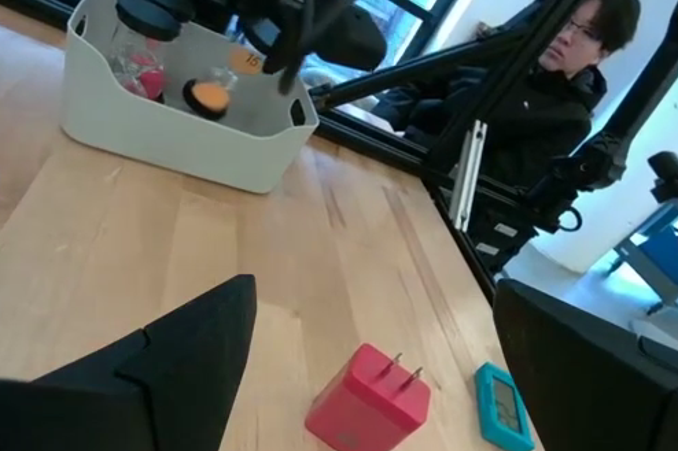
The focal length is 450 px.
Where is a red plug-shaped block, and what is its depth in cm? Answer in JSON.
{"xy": [368, 405], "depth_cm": 22.8}
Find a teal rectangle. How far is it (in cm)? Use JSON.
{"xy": [503, 409], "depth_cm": 33.0}
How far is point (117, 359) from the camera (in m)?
0.06
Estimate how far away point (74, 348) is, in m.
0.22
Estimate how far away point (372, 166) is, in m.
0.60
